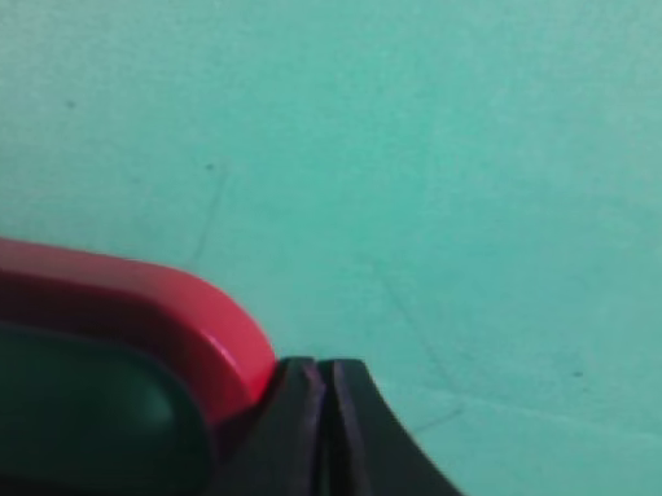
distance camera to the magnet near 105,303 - 4.2 in.
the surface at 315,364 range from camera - 4.5 in.
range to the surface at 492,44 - 4.1 in.
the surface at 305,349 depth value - 4.6 in.
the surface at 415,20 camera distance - 4.1 in.
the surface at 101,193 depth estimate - 4.5 in.
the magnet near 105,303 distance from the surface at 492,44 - 3.0 in.
